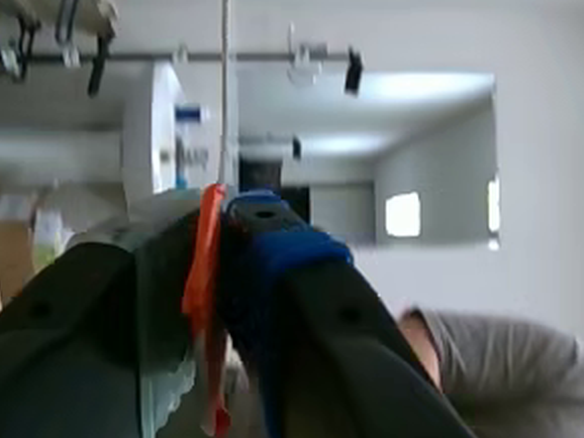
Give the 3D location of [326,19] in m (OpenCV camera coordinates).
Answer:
(0.109, -0.639, 2.501)

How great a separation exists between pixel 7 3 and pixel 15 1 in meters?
0.032

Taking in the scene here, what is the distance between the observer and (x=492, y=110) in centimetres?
252.6

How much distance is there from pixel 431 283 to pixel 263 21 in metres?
0.989

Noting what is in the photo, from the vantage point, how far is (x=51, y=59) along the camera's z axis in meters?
1.758

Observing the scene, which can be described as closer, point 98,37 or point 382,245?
point 98,37

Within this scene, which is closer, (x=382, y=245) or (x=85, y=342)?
(x=85, y=342)

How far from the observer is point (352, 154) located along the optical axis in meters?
2.817

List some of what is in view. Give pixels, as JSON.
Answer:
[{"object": "disc", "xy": [229, 21]}]

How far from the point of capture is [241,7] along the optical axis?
2473 millimetres

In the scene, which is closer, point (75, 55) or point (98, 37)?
point (75, 55)

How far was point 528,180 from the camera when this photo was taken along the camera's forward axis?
251.8 centimetres

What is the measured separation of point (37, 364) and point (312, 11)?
2.515m

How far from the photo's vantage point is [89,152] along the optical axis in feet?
7.370

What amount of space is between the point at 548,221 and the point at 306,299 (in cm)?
255.9

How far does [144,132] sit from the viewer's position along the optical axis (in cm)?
214.1

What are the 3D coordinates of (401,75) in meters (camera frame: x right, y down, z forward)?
(0.347, -0.459, 2.510)

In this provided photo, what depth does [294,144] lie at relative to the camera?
2804mm
